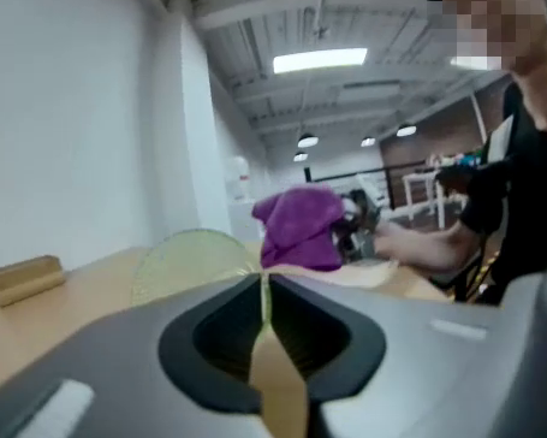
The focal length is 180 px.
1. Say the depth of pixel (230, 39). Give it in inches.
60.1
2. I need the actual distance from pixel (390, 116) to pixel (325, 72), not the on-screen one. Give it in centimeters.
273.7
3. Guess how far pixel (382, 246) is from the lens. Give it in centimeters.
26.3
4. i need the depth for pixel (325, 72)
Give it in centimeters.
251.7
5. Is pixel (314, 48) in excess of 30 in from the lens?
yep
